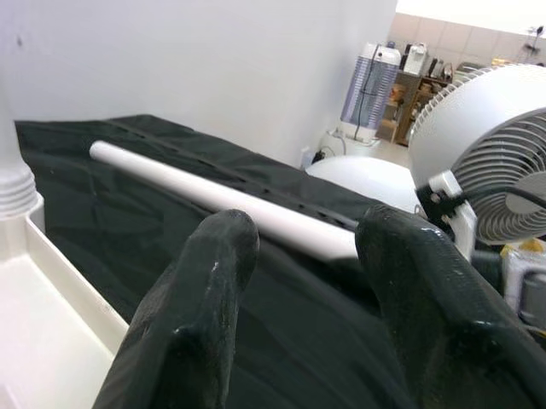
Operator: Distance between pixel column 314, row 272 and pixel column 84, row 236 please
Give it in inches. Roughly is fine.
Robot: Around 8in.
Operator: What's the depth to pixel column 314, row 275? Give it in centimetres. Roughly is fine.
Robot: It's 31cm away.
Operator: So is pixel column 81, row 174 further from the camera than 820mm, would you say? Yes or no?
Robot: No.
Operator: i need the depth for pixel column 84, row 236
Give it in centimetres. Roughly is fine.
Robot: Roughly 29cm from the viewpoint.
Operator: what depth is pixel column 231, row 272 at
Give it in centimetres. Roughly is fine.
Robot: About 7cm from the camera.
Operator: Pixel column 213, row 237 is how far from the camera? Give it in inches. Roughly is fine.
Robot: I'd estimate 3in.
